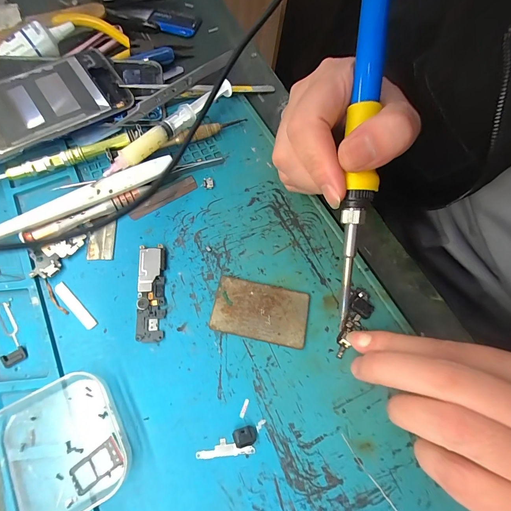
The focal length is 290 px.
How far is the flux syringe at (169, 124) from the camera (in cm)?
22.7
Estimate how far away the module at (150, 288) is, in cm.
19.5
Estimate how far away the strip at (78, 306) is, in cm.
19.0
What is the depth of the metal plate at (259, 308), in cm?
19.2
